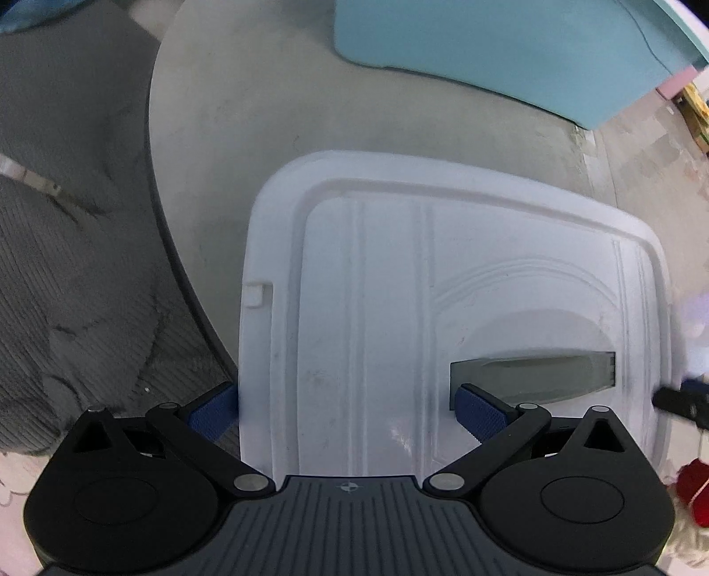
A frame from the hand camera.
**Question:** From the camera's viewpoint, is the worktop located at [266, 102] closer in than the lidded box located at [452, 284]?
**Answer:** Nope.

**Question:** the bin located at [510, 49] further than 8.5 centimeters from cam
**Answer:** Yep.

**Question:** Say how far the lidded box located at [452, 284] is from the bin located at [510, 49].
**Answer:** 17.7 centimeters.

